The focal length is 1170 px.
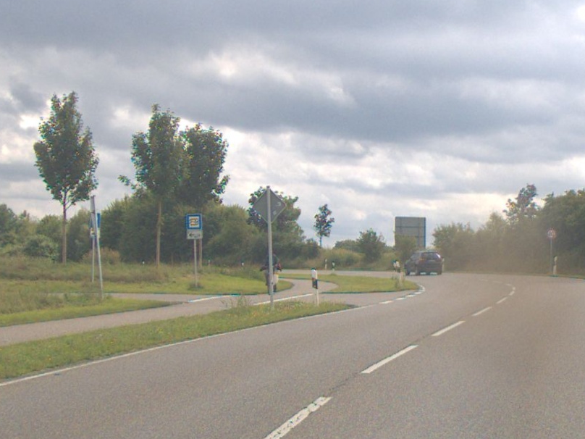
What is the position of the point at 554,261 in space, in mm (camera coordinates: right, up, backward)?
(14753, -2222, -64974)

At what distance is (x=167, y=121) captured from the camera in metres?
50.4

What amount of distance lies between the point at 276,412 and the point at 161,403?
3.93 feet

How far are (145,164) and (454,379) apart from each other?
38.4 meters

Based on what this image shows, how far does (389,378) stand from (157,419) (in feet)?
11.4

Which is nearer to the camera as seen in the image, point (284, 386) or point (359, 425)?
point (359, 425)

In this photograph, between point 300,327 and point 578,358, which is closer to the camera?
point 578,358

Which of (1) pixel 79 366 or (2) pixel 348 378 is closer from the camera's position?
(2) pixel 348 378

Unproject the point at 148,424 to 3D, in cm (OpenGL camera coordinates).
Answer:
(-116, -159, -961)

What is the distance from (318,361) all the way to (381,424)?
17.2 ft

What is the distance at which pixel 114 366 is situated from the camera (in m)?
14.4

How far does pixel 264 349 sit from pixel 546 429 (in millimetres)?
7418

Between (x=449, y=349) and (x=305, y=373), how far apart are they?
3609 millimetres

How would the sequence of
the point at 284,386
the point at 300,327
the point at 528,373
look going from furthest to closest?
1. the point at 300,327
2. the point at 528,373
3. the point at 284,386

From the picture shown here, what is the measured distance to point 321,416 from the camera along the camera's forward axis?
9.99m

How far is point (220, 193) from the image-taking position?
57054 millimetres

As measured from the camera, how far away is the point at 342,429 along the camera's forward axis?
924 centimetres

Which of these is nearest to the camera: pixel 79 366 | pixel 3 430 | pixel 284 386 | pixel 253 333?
pixel 3 430

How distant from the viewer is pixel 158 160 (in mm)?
49825

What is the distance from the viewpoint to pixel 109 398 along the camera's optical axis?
1125cm

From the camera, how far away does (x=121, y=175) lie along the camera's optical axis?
49.7 metres

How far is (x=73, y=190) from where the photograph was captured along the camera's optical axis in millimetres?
52752

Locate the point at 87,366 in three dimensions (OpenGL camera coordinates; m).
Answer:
(-2.47, -1.69, -14.35)
